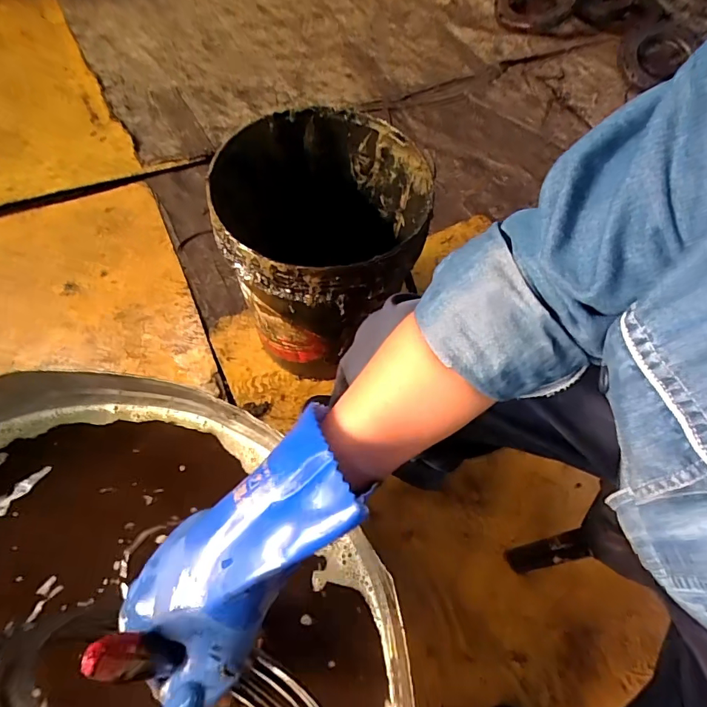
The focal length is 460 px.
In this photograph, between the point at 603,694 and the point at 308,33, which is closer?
the point at 603,694

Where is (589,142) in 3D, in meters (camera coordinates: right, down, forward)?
(0.127, -0.114, 0.248)

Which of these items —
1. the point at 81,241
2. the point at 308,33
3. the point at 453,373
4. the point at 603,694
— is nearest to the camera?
the point at 453,373

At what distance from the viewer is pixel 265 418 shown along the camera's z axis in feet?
2.614

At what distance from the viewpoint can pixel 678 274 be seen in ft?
0.684

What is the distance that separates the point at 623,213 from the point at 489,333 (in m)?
0.097

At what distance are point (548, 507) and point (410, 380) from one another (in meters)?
0.570

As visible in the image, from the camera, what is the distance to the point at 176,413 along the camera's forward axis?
0.485 metres

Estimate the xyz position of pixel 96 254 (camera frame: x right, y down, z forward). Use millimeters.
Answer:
(-526, -202, 944)

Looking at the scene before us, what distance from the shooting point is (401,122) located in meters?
1.011

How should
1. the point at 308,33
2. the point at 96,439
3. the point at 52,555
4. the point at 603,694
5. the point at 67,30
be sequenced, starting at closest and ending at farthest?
1. the point at 52,555
2. the point at 96,439
3. the point at 603,694
4. the point at 308,33
5. the point at 67,30

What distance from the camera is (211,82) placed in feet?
3.628

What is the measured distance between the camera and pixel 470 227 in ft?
3.051

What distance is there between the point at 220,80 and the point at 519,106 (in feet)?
2.376

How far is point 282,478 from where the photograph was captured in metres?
0.272

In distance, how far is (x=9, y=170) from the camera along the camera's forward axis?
1.053m

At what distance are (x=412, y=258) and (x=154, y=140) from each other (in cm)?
81.3

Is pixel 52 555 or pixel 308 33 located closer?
pixel 52 555

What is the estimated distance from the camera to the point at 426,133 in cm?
101.2

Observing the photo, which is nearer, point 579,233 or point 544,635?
point 579,233

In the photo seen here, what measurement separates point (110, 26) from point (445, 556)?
1.610 meters

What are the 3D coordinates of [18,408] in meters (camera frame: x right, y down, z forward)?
(-0.339, 0.055, 0.466)

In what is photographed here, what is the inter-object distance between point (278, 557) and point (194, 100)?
45.16 inches
